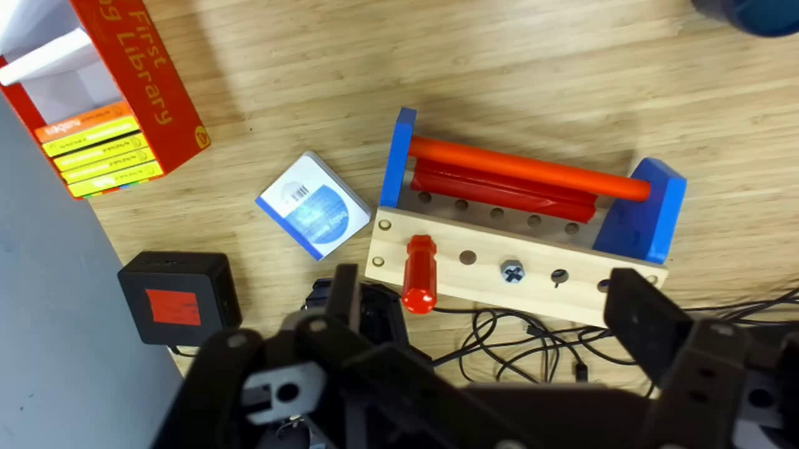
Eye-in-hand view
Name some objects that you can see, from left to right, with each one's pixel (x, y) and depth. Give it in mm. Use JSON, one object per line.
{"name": "orange book", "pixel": [85, 121], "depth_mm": 394}
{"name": "yellow book", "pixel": [113, 129], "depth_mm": 394}
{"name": "yellow book", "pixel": [117, 147], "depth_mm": 401}
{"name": "yellow book", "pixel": [125, 160], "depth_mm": 405}
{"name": "wooden toy toolbox", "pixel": [132, 65], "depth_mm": 396}
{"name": "yellow book", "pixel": [147, 170], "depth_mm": 406}
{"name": "black box", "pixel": [173, 299], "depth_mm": 522}
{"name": "white blue small book", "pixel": [308, 200], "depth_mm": 488}
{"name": "red toy screwdriver", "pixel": [419, 284], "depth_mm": 318}
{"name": "wooden toy toolbox", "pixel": [470, 223], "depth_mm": 487}
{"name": "black cable", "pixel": [484, 320], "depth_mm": 564}

